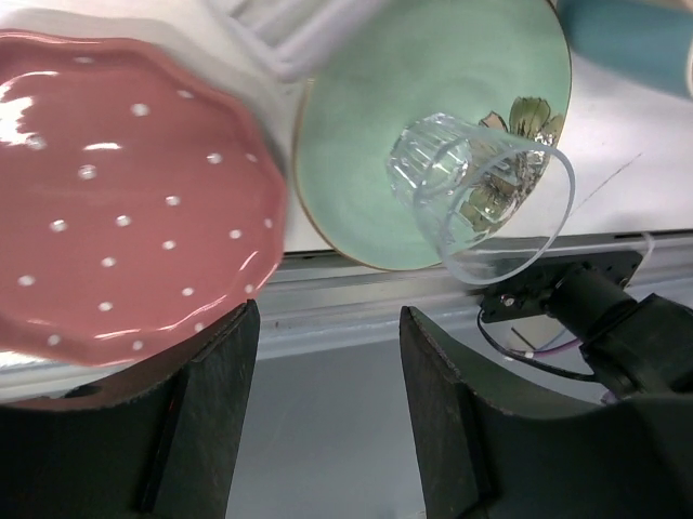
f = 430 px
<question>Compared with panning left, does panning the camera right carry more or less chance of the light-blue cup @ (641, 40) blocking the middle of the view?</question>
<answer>more</answer>
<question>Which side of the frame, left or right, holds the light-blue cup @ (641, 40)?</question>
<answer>right</answer>
